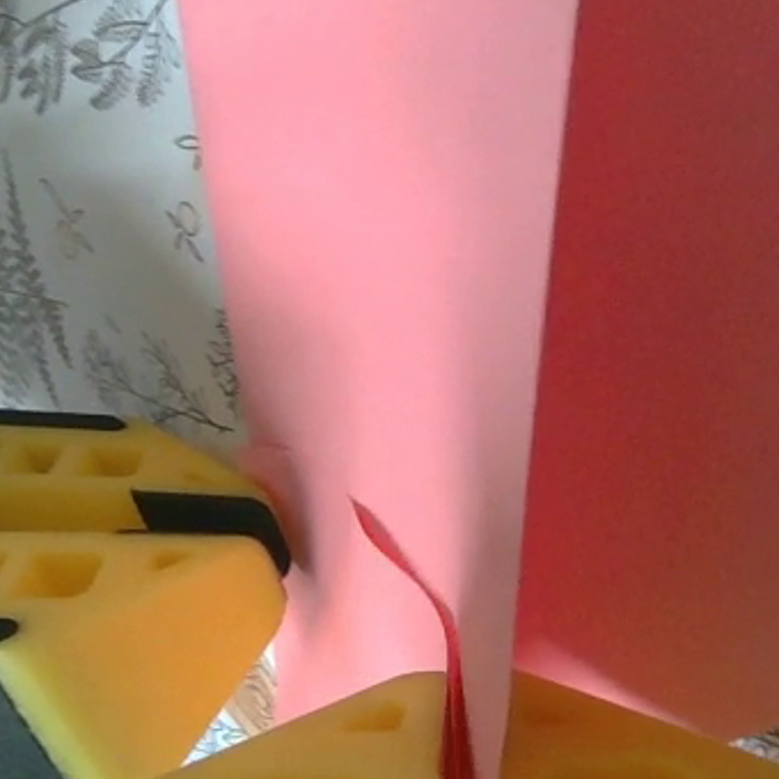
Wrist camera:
> Is the pink paper sheet at (628, 232) located at the right of the gripper, in this picture? Write 1 for yes and 0 for no.
1
> To point directly at the pink paper sheet at (628, 232), which way does the arm need to shift in the wrist camera view, upward or downward?
up
